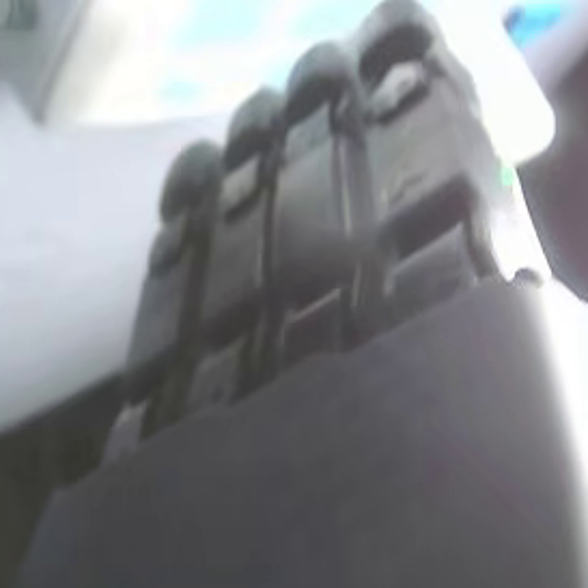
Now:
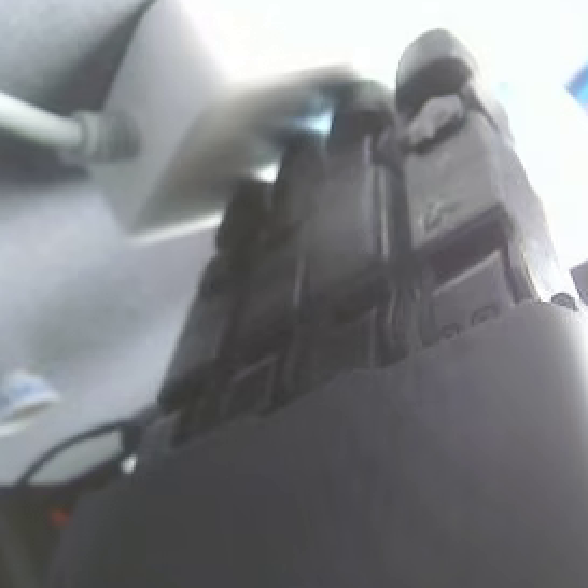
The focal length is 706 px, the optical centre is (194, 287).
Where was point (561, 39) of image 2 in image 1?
out of view
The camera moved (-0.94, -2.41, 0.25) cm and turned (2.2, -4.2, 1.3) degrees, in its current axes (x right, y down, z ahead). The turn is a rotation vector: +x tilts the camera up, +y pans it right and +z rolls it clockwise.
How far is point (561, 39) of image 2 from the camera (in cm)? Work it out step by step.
In image 1: out of view, so can't triangulate
Depth by eye ≈ 33.8 cm
